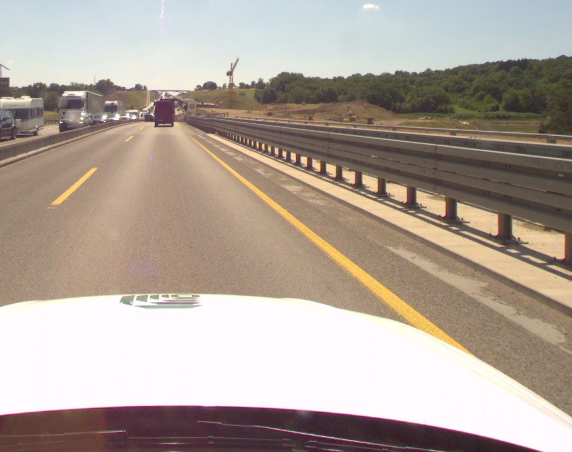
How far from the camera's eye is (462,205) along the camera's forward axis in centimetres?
832

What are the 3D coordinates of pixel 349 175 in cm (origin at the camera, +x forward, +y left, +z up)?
(1171, -132, 113)

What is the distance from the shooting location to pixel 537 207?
18.3ft

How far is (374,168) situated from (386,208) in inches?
42.0

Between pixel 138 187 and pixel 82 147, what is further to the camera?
pixel 82 147

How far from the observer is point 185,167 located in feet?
43.6

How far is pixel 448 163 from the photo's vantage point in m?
6.79

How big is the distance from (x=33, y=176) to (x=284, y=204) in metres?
6.40

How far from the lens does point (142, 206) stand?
25.7 feet

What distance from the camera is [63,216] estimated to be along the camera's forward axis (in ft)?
22.5

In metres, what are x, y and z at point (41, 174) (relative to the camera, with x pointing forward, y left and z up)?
(11.28, 6.02, 1.08)

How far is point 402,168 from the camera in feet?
25.9

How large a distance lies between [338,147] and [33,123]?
2512 cm

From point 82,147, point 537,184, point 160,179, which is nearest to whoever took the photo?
point 537,184

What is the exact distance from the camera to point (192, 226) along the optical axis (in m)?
6.62

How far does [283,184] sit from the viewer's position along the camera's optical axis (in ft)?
34.7

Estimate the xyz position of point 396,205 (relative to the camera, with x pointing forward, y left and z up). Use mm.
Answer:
(8347, -1587, 370)

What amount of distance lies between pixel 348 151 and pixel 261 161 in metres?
5.30

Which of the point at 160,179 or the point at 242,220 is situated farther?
the point at 160,179

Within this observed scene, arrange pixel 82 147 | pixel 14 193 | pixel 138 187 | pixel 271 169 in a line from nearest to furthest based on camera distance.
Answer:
pixel 14 193 < pixel 138 187 < pixel 271 169 < pixel 82 147

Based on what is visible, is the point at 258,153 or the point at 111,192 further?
the point at 258,153

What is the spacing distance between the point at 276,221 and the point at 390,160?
2228 millimetres

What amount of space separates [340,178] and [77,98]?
43.8m
